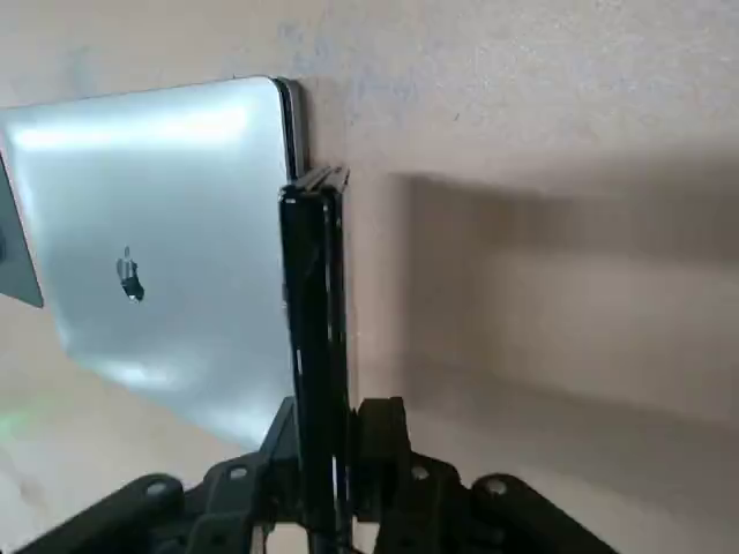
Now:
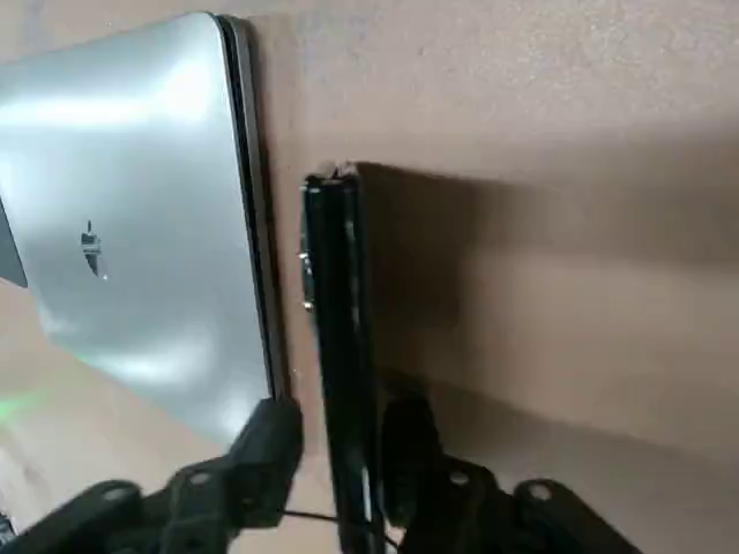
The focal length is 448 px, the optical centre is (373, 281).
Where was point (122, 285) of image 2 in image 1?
[155, 303]
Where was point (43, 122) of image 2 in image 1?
[82, 153]
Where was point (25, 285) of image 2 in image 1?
[41, 305]
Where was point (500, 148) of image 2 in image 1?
[520, 197]
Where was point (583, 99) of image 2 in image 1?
[586, 164]
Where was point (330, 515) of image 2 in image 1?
hidden
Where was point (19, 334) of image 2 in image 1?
[24, 350]
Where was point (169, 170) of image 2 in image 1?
[216, 202]
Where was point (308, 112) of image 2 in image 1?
[352, 159]
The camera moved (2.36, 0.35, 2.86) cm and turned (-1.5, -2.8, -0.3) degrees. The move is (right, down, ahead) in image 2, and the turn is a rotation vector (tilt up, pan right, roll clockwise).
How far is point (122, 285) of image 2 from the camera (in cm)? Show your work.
In image 1: (155, 303)
Lens distortion: small
With the camera's turn undone = (155, 303) rotated by (1.5, 2.8, 0.3) degrees = (182, 290)
Parallax in x = 182 - 122 = 60 px
Pixels from centre = 182 - 373 = -191 px
Depth = (focal length · move right - pixels from centre · move ahead) / parallax = (448 · 2.36 - (-191) · 2.86) / 60 = (1057.28 - (-546.26)) / 60 = 1603.54 / 60 = 26.7 cm
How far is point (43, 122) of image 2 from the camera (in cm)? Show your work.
In image 1: (82, 153)
Lens distortion: small
With the camera's turn undone = (82, 153) rotated by (1.5, 2.8, 0.3) degrees = (111, 143)
Parallax in x = 111 - 43 = 68 px
Pixels from centre = 111 - 373 = -262 px
Depth = (focal length · move right - pixels from centre · move ahead) / parallax = (448 · 2.36 - (-262) · 2.86) / 68 = (1057.28 - (-749.32)) / 68 = 1806.6 / 68 = 26.6 cm
